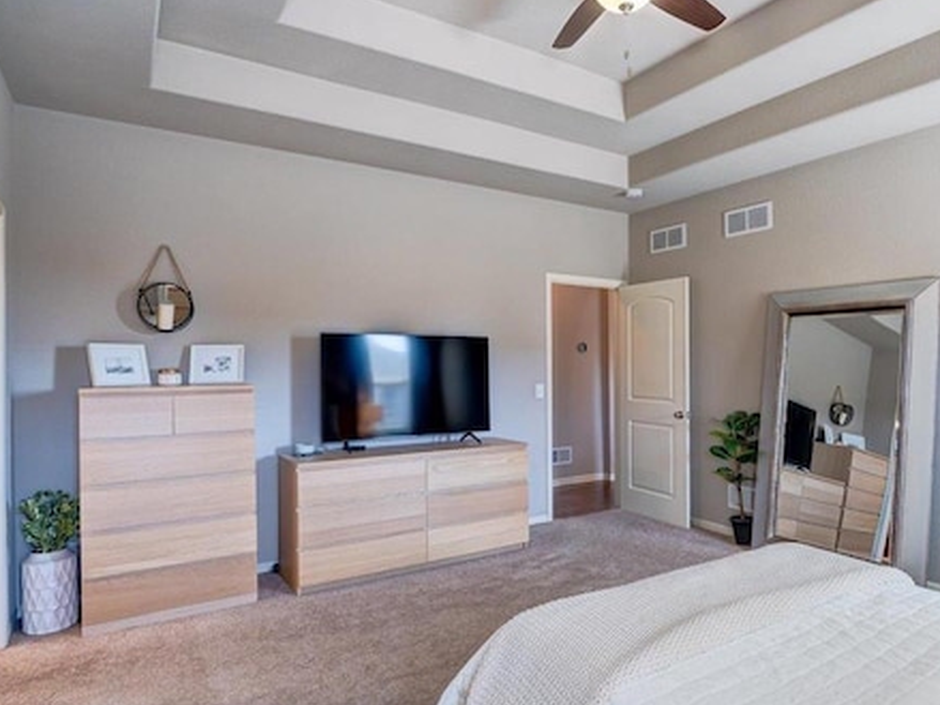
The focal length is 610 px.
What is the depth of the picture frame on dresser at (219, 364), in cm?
366.4
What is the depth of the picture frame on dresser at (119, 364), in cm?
332.4
